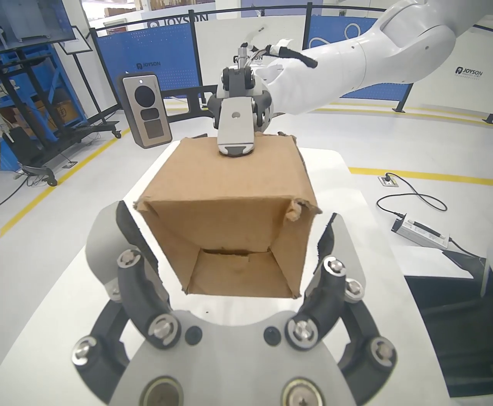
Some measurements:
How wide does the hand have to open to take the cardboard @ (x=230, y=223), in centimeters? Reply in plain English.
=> The cardboard @ (x=230, y=223) has a width of 7.1 cm.
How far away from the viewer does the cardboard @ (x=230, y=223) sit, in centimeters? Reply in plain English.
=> The cardboard @ (x=230, y=223) is at a depth of 8.4 cm.
